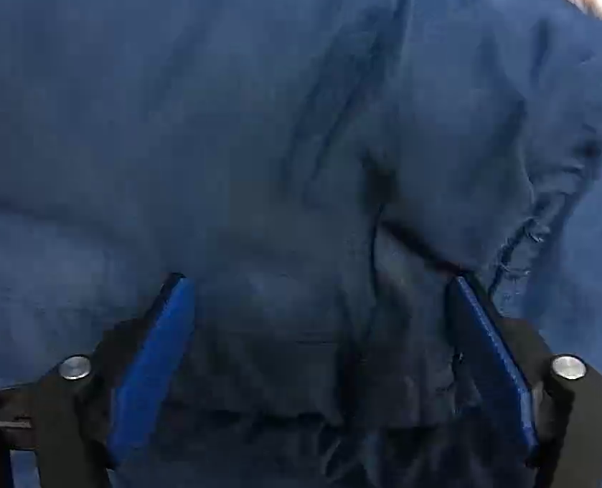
the surface at (288, 167) depth value = 4.7 in
the surface at (252, 266) depth value = 4.7 in
the surface at (279, 390) depth value = 4.7 in
the surface at (118, 39) depth value = 4.5 in
the surface at (330, 408) depth value = 4.7 in
